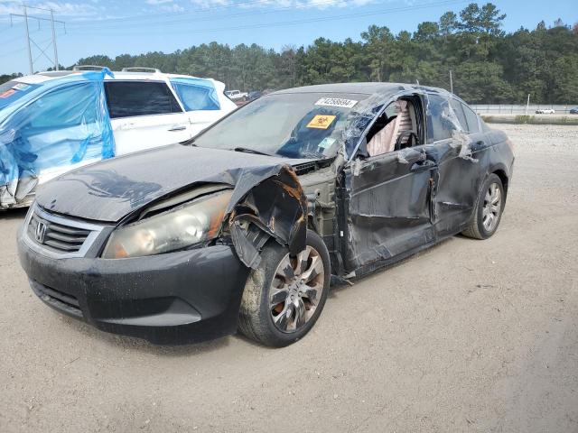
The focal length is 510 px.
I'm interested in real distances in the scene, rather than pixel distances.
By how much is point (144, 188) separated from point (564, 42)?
8468 centimetres

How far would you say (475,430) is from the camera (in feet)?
8.52

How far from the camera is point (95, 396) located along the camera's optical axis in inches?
111

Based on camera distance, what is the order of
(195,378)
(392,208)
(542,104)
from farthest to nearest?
(542,104) > (392,208) > (195,378)

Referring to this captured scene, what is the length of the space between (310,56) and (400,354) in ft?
252

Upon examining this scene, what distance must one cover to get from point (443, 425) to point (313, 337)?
1.08m

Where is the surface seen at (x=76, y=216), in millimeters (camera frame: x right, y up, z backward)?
(-1227, 3, -2969)

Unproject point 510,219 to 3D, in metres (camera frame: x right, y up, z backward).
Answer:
(2.83, -0.04, -6.56)

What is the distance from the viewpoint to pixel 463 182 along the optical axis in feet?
16.1

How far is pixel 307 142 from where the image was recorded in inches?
153

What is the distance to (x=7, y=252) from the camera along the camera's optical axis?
207 inches

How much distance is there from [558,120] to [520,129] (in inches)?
309

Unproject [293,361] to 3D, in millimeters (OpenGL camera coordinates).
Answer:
(31, -897, -3186)

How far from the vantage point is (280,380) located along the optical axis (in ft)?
9.81

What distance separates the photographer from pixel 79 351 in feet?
10.7

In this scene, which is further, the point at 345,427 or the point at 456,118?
the point at 456,118

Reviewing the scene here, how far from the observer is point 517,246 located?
5.45 metres

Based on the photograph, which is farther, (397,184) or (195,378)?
(397,184)

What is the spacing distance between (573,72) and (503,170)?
72.9 m

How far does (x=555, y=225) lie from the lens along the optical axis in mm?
6254

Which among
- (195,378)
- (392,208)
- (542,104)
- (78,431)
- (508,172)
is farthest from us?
(542,104)

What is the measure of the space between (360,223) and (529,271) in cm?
205

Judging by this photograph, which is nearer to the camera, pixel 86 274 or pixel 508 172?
pixel 86 274
